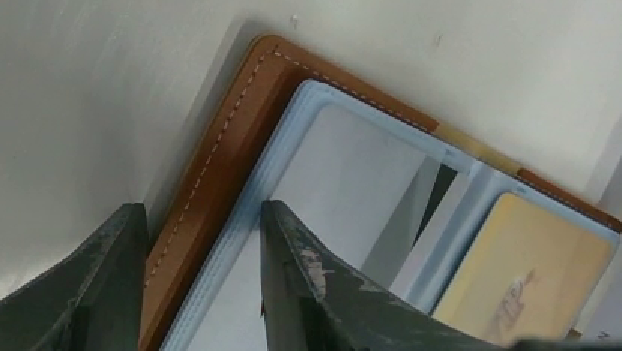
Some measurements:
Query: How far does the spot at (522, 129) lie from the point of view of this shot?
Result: 20.2 cm
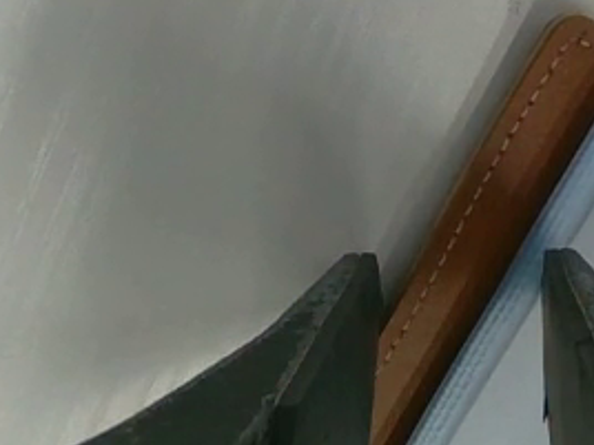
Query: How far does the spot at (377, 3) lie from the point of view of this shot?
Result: 13.2 cm
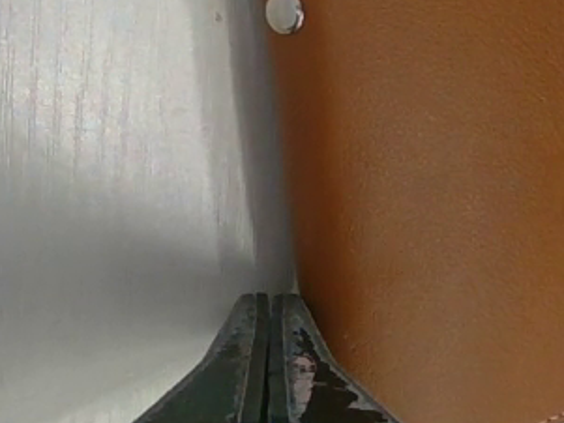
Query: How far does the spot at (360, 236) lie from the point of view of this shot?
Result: 13.9 cm
